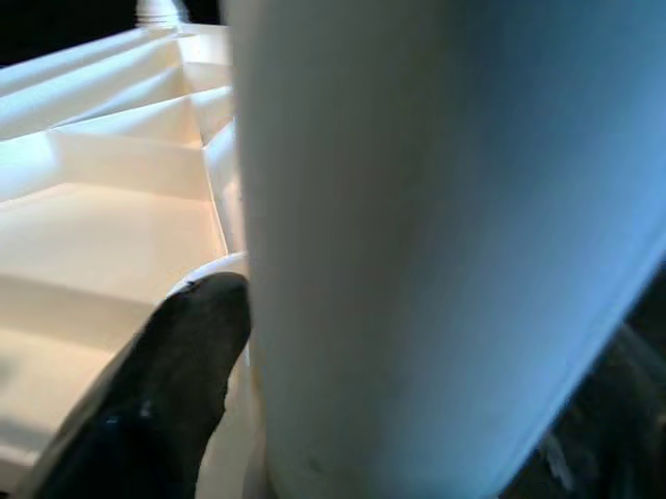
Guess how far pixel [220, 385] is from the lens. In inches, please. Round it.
3 in

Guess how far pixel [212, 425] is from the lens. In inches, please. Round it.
3 in

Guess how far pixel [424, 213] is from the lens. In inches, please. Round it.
2 in

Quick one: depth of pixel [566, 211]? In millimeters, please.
44 mm

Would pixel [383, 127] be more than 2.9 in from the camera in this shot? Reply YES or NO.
NO

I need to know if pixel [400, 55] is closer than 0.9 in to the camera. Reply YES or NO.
NO

